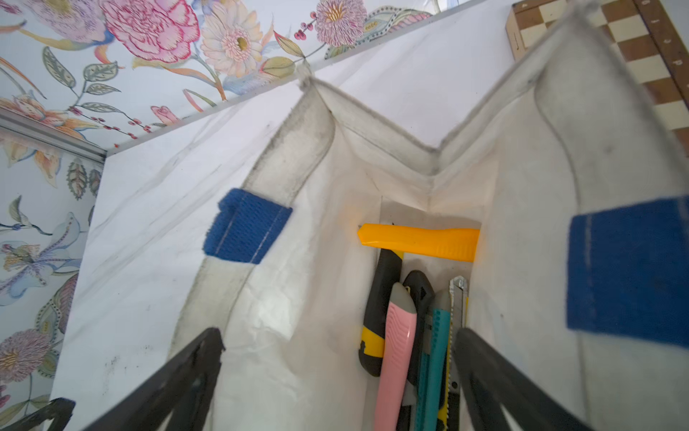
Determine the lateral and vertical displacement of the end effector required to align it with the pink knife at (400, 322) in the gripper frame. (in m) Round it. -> 0.07 meters to the right, then 0.13 meters down.
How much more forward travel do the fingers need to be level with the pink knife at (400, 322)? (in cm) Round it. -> 11 centimeters.
